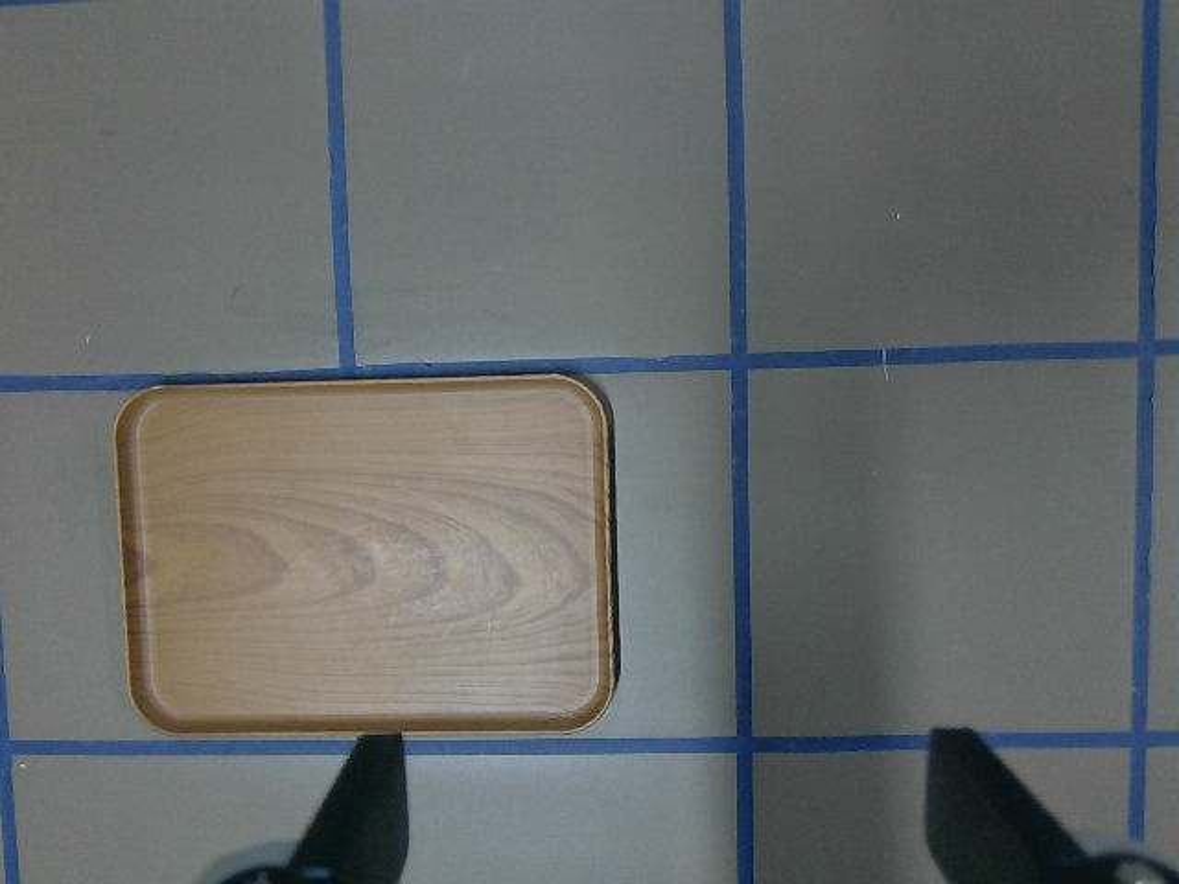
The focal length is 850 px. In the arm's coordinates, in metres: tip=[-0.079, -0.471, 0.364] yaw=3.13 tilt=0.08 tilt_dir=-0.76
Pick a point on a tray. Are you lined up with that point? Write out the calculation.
Tray: at (358, 557)
Going straight down, the gripper lands at: (648, 505)
Offset right in the picture ≈ -0.184 m
Offset up in the picture ≈ -0.032 m
Picture right, in the arm's axes = (cos(yaw), sin(yaw)) = (cos(3.13), sin(3.13)) = (-1.000, 0.012)
Picture up, in the arm's axes = (-sin(yaw), cos(yaw)) = (-0.012, -1.000)
Move = offset right × picture right + offset up × picture up = -0.184 × (-1.000, 0.012) + (-0.032) × (-0.012, -1.000) = (0.184, 0.030) m
New position = tip + move = (-0.079, -0.471) + (0.184, 0.030) = (0.105, -0.441) m
Distance to move = √(0.184² + 0.030²) = 0.186 m
Lined up (within 0.02 m)? 0.186 ≥ 0.02, so no
